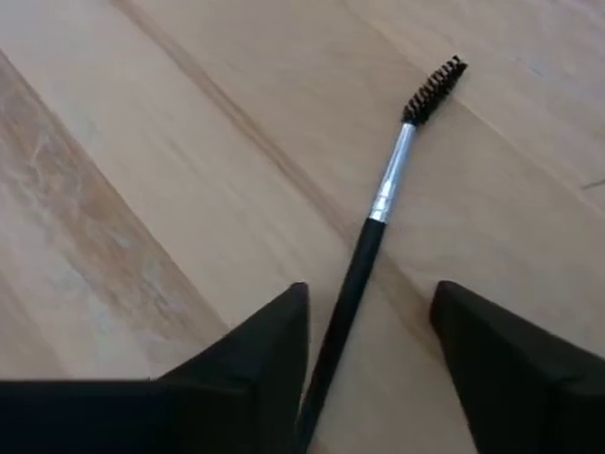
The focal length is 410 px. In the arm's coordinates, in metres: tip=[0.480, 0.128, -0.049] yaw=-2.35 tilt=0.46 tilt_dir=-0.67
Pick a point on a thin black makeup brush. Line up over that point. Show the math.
Thin black makeup brush: pixel (329, 357)
Going straight down, the gripper lands at: (371, 296)
Gap right in the image ≈ -0.012 m
Gap up in the image ≈ -0.018 m
Image right, in the arm's axes = (cos(yaw), sin(yaw)) = (cos(-2.35), sin(-2.35)) = (-0.703, -0.711)
Image up, in the arm's axes = (-sin(yaw), cos(yaw)) = (0.711, -0.703)
Move = gap right × image right + gap up × image up = -0.012 × (-0.703, -0.711) + (-0.018) × (0.711, -0.703) = (-0.004, 0.021) m
Goal = tip + move = (0.480, 0.128) + (-0.004, 0.021) = (0.476, 0.149) m
Length of the move = √((-0.004)² + 0.021²) = 0.021 m
Lined up before moving (within 0.02 m)? 0.021 ≥ 0.02, so no
